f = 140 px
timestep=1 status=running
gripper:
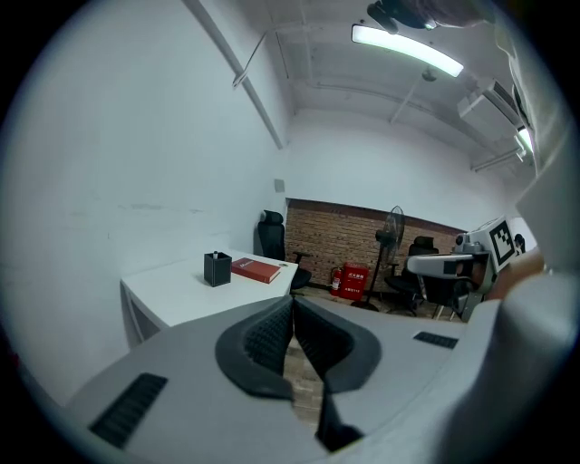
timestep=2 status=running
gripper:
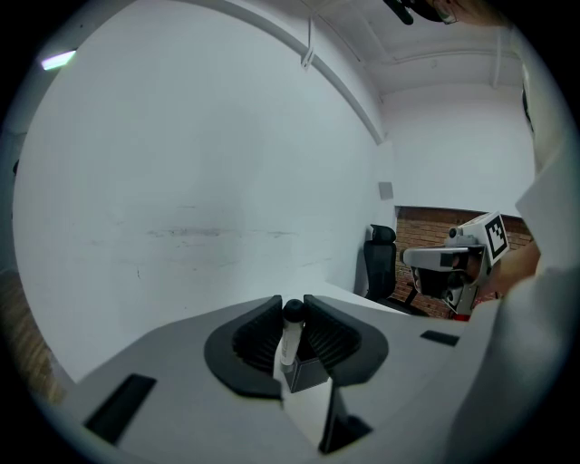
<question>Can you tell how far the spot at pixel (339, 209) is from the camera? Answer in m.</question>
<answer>0.79 m</answer>
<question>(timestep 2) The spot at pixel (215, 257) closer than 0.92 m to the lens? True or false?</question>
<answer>True</answer>
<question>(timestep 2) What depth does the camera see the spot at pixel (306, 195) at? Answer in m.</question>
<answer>0.60 m</answer>
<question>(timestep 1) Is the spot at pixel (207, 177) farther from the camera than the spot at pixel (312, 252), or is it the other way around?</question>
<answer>The spot at pixel (312, 252)</answer>
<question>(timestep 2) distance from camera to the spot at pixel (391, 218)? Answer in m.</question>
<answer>1.32 m</answer>
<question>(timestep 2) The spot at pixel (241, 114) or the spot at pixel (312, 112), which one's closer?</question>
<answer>The spot at pixel (241, 114)</answer>
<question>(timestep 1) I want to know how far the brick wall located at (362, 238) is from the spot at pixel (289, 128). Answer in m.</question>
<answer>2.17 m</answer>
